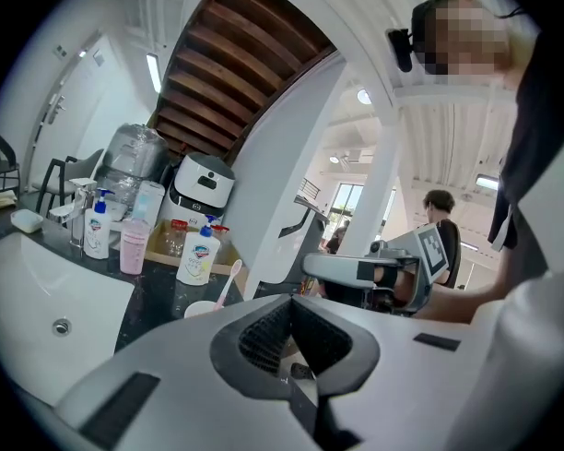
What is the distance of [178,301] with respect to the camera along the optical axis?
259 millimetres

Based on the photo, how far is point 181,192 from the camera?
3.358 feet

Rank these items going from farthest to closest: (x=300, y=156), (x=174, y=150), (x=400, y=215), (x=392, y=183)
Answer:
(x=400, y=215) > (x=174, y=150) > (x=392, y=183) > (x=300, y=156)

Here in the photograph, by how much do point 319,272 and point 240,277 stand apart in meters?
0.736

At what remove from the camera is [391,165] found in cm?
107.2

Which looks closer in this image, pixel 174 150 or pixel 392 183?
pixel 392 183

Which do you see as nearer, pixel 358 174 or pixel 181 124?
pixel 181 124

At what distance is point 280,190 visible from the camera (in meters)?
0.809

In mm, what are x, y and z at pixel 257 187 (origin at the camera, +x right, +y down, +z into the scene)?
(-193, -298, 1068)

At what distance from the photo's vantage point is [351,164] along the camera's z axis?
5522 mm

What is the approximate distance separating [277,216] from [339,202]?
587.7 cm

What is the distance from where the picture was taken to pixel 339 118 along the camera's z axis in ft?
13.899

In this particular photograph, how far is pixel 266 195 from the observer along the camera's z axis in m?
0.920

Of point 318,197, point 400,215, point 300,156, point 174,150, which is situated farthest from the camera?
point 318,197

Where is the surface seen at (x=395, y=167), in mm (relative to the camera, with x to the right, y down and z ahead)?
(1161, -597, 1114)

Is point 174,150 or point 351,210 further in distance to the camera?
point 351,210

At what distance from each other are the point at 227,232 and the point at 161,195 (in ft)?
2.139

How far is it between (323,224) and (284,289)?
750 millimetres

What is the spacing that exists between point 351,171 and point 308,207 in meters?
5.536

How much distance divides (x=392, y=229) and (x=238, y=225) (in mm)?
5810

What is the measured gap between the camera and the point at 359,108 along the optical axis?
3.353m

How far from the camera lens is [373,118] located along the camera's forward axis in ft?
10.947

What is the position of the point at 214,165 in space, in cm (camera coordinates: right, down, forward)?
(-60.1, -52.8, 111.2)
